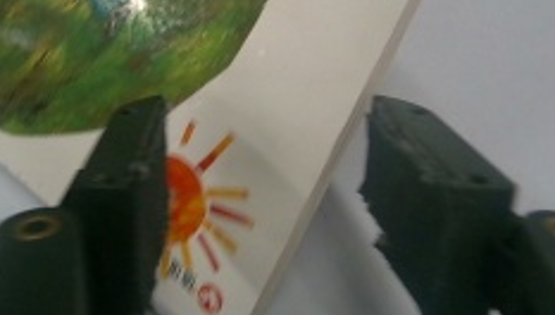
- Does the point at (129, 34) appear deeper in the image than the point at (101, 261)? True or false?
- true
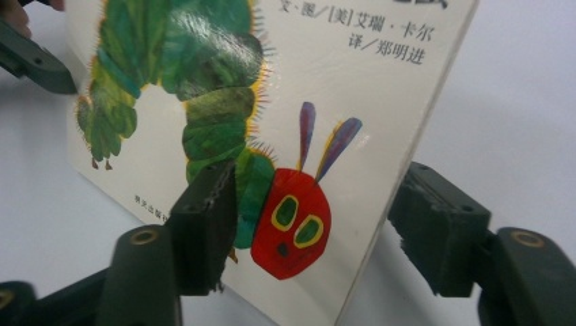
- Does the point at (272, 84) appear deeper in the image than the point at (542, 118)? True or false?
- false
